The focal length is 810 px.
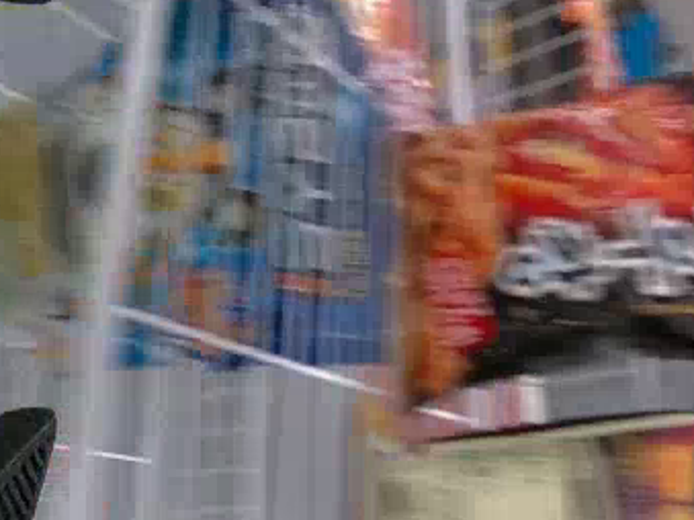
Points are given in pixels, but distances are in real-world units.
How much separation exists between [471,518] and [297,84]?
10.36 inches

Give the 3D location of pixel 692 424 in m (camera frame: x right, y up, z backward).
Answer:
(0.143, -0.068, -0.334)

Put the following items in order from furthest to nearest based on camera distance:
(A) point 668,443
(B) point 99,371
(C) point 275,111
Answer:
(C) point 275,111 > (A) point 668,443 > (B) point 99,371

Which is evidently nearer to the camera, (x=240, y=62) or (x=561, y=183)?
(x=561, y=183)

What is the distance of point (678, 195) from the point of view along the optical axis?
366 mm

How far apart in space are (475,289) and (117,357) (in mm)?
245

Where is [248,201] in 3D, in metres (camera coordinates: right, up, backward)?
(-0.055, 0.033, -0.454)

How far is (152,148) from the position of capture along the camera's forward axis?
1.574 feet

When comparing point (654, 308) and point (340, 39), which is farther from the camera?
point (340, 39)

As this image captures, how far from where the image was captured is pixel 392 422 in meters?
0.370

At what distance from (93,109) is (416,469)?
310 mm

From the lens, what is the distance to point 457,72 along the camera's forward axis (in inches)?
21.06

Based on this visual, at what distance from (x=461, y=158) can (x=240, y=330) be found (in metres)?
0.150

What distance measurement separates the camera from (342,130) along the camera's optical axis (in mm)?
470

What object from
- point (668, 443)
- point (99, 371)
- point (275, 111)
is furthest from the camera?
point (275, 111)

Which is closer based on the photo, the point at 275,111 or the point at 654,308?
the point at 654,308

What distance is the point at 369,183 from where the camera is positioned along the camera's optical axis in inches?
18.65

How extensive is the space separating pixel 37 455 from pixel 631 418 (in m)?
0.264

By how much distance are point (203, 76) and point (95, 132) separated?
77 mm

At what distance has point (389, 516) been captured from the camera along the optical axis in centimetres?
33.5

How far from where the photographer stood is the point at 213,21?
490 millimetres

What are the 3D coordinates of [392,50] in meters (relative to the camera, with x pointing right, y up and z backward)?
(0.028, 0.133, -0.500)

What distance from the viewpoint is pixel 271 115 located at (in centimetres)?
46.5
